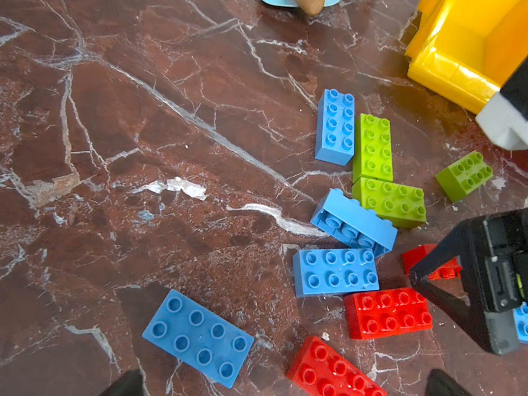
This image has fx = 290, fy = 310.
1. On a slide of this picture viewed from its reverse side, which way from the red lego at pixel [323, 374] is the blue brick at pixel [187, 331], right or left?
right
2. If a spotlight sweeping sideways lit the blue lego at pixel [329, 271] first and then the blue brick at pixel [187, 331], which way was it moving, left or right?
left
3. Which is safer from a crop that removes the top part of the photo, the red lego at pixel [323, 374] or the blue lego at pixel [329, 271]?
the red lego
